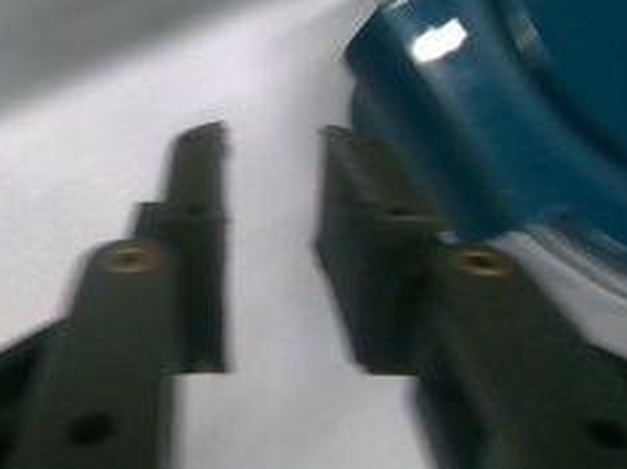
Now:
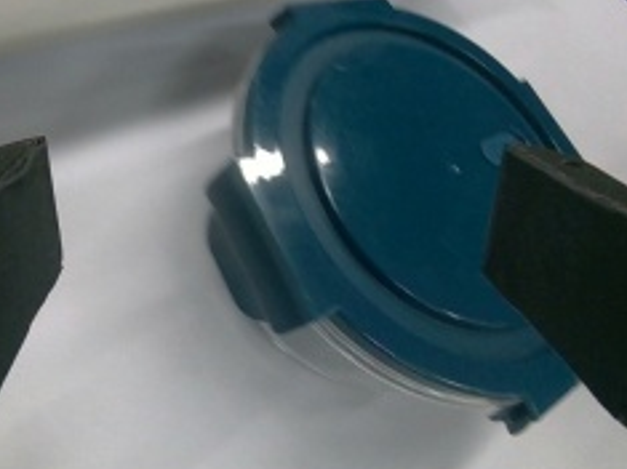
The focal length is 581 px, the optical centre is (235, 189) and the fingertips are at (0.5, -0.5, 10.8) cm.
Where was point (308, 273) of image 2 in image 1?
[505, 155]
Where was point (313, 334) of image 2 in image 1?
[514, 243]
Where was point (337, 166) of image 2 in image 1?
[534, 1]
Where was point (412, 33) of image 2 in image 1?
out of view
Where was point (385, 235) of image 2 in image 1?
[619, 93]
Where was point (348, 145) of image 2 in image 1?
out of view
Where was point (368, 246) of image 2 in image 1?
[594, 107]
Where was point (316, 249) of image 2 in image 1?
[513, 118]
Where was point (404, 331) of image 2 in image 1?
out of view
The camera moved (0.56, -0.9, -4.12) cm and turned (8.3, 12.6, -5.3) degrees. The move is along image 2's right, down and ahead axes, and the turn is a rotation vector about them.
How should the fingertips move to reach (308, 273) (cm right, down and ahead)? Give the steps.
Match in image 1: (505, 155)
Lens distortion: small
Corrected for the turn = (505, 155) rotated by (-8.3, -12.6, 5.3) degrees = (361, 257)
Disparity in x = 361 - 308 = 53 px
Pixels from centre = 361 - 235 = 126 px
Depth = (focal length · move right - pixels from centre · move ahead) / disparity = (581 · 0.56 - 126 · (-4.12)) / 53 = (325.36 - (-519.12)) / 53 = 844.48 / 53 = 15.9 cm
Right of the camera = (x - centre x) · depth / focal length = (308 - 235) · 15.9 / 581 = 2.0 cm
Down from the camera = (y - centre y) · depth / focal length = (273 - 189) · 15.9 / 581 = 2.3 cm
Offset = (right, down, depth) - fingertips = (2.0, 2.3, 15.9) - (0.5, -0.5, 10.8) = (1.5, 2.8, 5.1) cm
Between the fingers? no
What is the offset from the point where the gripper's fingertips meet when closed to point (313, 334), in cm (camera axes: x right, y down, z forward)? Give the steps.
Match in image 1: (514, 243)
Lens distortion: small
Corrected for the turn = (514, 243) rotated by (-8.3, -12.6, 5.3) degrees = (365, 341)
Disparity in x = 365 - 313 = 52 px
Pixels from centre = 365 - 235 = 130 px
Depth = (focal length · move right - pixels from centre · move ahead) / disparity = (581 · 0.56 - 130 · (-4.12)) / 52 = (325.36 - (-535.6)) / 52 = 860.96 / 52 = 16.6 cm
Right of the camera = (x - centre x) · depth / focal length = (313 - 235) · 16.6 / 581 = 2.2 cm
Down from the camera = (y - centre y) · depth / focal length = (334 - 189) · 16.6 / 581 = 4.1 cm
Offset = (right, down, depth) - fingertips = (2.2, 4.1, 16.6) - (0.5, -0.5, 10.8) = (1.7, 4.6, 5.8) cm
Between the fingers? no
